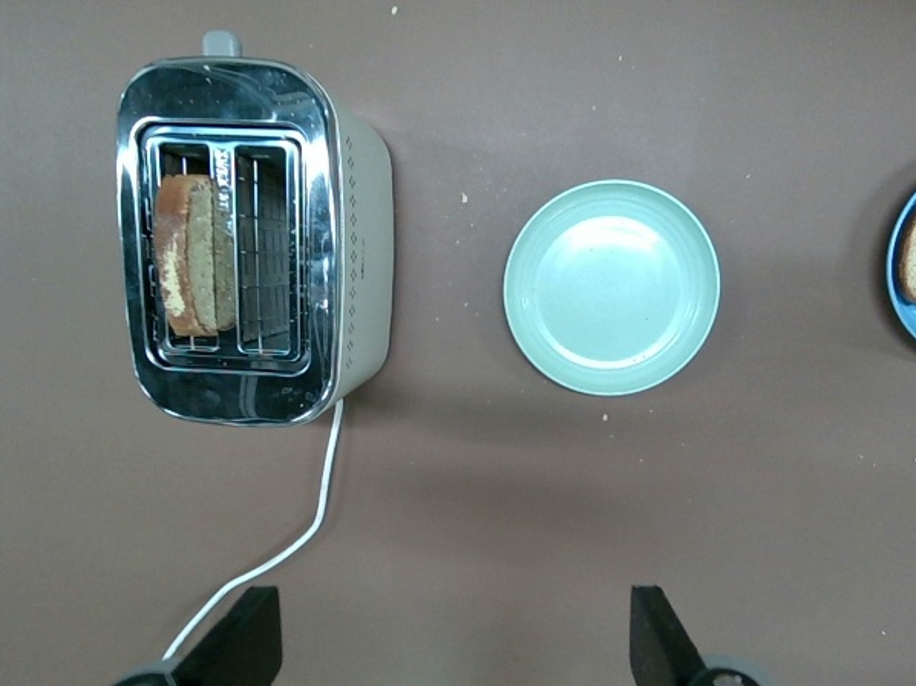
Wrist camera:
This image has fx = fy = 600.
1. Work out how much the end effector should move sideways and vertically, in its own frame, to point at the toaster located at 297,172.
0.120 metres left, 0.174 metres up
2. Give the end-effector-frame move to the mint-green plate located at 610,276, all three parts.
0.119 metres right, 0.119 metres up, 0.411 metres forward
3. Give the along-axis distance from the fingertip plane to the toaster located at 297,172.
0.240 metres
